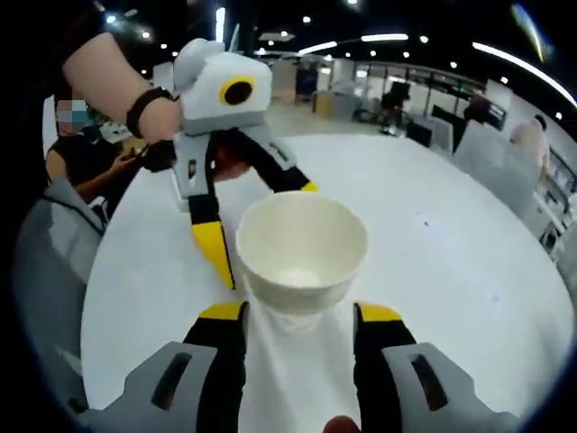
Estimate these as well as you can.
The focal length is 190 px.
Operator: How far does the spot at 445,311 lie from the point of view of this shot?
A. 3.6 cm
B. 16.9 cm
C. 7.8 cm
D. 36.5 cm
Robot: B
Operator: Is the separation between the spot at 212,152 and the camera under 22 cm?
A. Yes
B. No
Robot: A
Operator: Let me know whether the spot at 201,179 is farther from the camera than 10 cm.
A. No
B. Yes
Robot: B
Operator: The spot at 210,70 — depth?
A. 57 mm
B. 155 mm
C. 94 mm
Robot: C
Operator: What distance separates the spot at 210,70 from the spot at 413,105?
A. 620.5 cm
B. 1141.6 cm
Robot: A
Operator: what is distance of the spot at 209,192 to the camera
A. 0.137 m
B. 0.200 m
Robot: A
